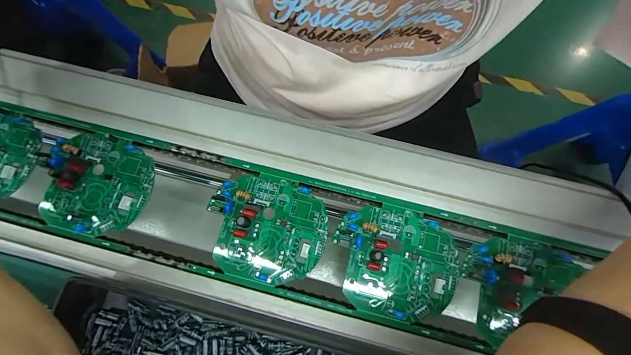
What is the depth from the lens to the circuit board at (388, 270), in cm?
23.2
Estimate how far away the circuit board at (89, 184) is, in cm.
24.6
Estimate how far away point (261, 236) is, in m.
0.233
